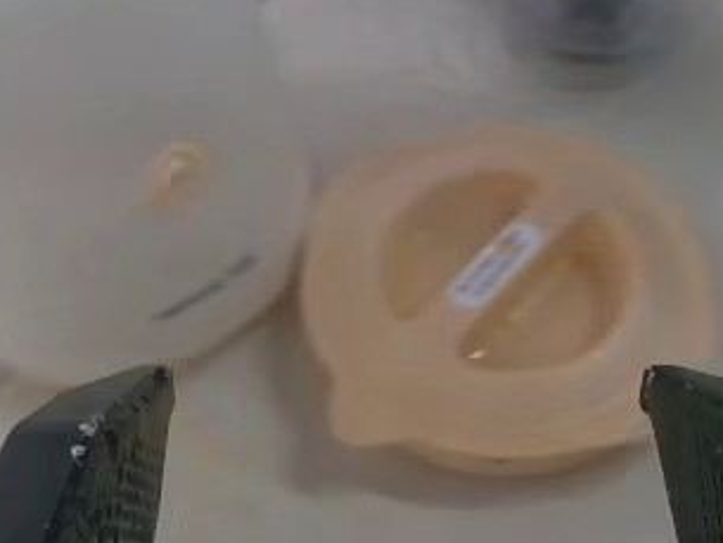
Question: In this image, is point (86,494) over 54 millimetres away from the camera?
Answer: yes

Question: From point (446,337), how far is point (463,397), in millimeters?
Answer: roughly 19 millimetres

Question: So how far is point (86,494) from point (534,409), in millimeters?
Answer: roughly 204 millimetres

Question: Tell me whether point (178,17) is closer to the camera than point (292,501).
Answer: yes

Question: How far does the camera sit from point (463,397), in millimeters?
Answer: roughly 262 millimetres

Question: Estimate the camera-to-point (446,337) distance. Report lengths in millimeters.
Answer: roughly 272 millimetres

